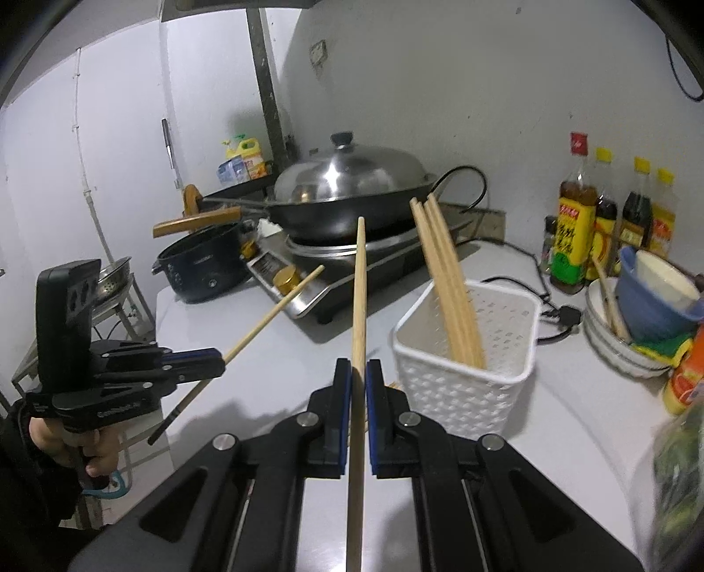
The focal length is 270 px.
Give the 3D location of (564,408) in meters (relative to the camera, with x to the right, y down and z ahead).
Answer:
(0.219, 0.120, 0.201)

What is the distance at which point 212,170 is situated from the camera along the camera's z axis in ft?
3.202

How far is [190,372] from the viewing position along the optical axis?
0.558 ft

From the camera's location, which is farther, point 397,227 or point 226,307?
point 226,307

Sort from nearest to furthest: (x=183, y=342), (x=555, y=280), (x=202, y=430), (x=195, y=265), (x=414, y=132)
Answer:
(x=202, y=430) → (x=555, y=280) → (x=183, y=342) → (x=195, y=265) → (x=414, y=132)

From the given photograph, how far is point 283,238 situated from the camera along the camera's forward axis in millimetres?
552

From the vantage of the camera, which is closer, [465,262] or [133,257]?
[465,262]

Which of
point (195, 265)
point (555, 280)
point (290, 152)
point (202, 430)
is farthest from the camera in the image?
point (290, 152)

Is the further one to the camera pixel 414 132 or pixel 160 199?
pixel 160 199

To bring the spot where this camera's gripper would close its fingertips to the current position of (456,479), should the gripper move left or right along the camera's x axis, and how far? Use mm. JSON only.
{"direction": "right", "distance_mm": 25}

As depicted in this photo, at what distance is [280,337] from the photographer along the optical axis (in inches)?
15.66

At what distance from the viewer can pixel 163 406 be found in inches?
11.42

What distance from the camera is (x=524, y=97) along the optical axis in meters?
0.337

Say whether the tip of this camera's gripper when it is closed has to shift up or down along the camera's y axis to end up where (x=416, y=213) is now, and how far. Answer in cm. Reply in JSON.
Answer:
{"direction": "up", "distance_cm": 11.3}

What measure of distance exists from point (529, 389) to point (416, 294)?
0.242 m

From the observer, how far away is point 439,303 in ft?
0.735

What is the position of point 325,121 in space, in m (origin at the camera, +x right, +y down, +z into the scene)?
(-0.111, -0.625, 0.824)

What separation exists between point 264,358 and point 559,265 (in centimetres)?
48.6

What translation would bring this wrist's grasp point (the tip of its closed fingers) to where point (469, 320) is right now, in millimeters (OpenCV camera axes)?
(95, -14, 85)

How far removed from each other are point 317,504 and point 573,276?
467mm

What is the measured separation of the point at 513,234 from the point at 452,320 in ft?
1.427

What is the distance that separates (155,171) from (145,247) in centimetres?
45.6

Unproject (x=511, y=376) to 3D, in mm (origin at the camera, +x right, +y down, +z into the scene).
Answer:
(156, 82, 230)

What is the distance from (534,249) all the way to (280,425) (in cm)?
59.9

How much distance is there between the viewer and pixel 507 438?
199 millimetres

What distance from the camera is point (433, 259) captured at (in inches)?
9.01

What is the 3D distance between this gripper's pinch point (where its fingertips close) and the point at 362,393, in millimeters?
17
